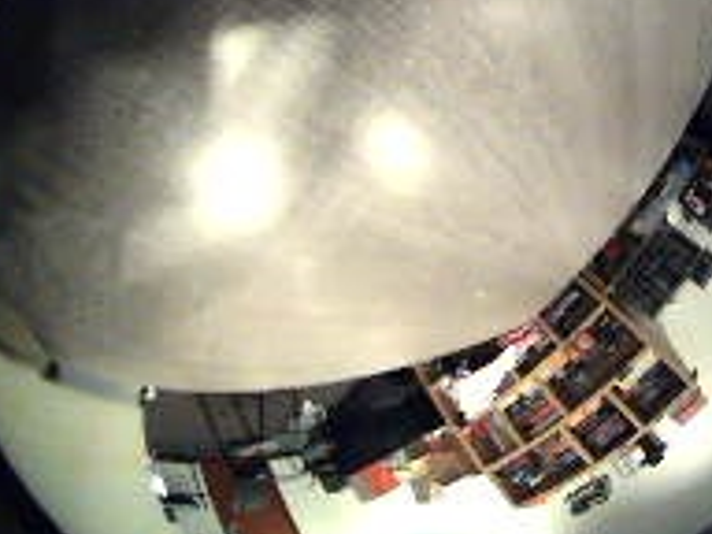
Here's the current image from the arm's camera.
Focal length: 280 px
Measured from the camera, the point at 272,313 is 5.9 in away.
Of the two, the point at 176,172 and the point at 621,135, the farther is the point at 621,135.
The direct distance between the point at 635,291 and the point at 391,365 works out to 74.4 in.
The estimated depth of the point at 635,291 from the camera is 47.2 in.
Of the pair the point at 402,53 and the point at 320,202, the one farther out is the point at 320,202.
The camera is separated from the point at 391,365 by 10.8 in.
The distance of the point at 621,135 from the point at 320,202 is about 10.1 in.
